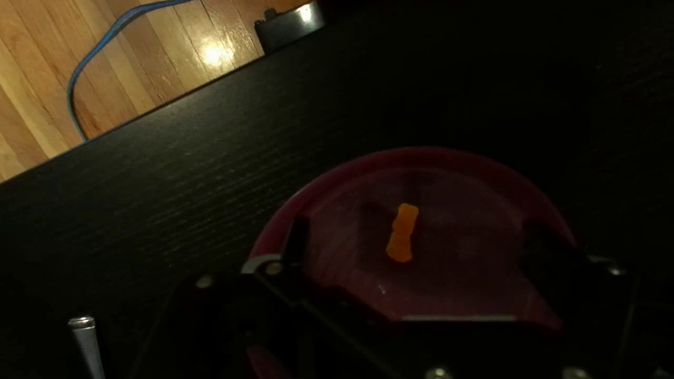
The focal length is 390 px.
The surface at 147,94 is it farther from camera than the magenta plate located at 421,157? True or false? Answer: True.
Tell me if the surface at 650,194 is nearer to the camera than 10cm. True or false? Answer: False.
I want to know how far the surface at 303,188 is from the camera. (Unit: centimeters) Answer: The surface at 303,188 has a depth from the camera of 20.2cm.
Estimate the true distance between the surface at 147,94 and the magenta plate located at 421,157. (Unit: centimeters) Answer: From the surface at 147,94 to the magenta plate located at 421,157 it is 90.4cm.
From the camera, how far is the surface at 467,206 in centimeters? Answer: The distance between the camera and the surface at 467,206 comes out to 21.5cm.
